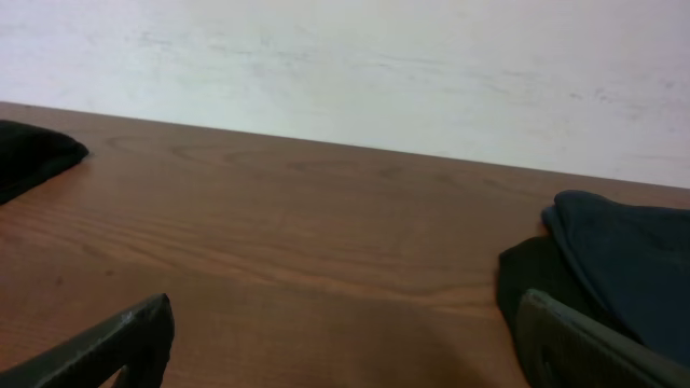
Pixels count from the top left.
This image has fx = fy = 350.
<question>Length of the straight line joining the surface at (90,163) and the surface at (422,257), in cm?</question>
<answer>Estimated: 46.8 centimetres.</answer>
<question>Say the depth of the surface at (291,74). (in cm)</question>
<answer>Around 56.2 centimetres.</answer>
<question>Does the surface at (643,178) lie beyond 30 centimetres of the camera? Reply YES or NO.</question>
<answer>YES</answer>
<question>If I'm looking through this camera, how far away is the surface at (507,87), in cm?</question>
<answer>53.5 centimetres.</answer>
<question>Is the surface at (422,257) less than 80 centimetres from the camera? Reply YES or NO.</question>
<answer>YES</answer>
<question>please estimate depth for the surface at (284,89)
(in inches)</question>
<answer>That's 22.7 inches.</answer>
